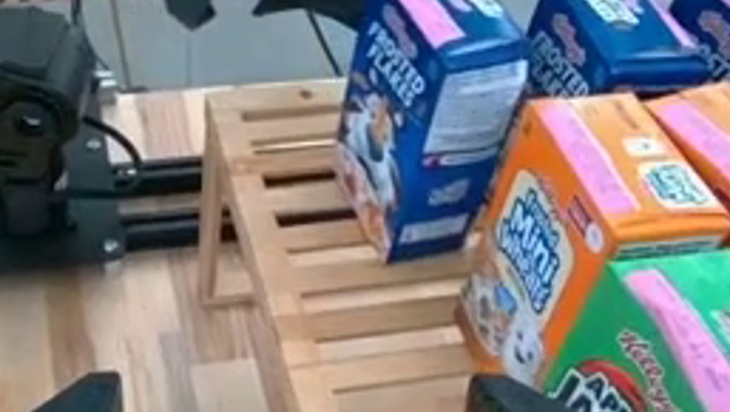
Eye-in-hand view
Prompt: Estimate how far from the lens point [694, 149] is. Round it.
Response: 35 cm

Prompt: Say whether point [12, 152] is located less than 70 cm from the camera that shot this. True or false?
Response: True

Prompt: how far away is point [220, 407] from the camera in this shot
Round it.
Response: 57 cm

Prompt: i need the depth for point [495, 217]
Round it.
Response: 39 cm

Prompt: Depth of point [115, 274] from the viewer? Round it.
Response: 63 cm

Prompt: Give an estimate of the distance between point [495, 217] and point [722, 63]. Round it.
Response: 12 cm

